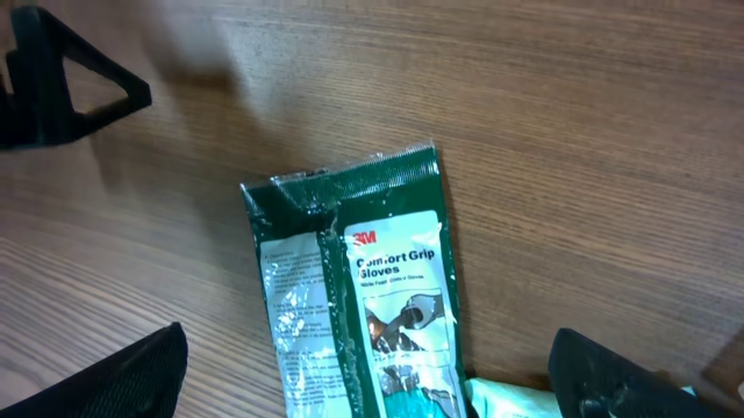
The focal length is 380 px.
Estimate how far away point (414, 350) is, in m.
0.246
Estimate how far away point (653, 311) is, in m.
0.216
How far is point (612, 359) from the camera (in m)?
0.074
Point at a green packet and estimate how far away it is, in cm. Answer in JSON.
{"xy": [350, 224], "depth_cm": 25.4}
